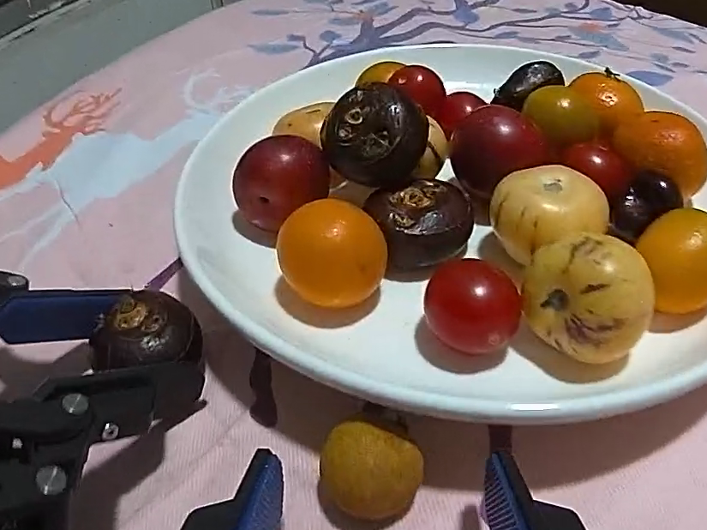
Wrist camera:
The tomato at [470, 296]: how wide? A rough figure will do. around 29 mm
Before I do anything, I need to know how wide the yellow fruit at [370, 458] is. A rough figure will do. around 27 mm
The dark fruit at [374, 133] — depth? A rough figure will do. around 181 mm
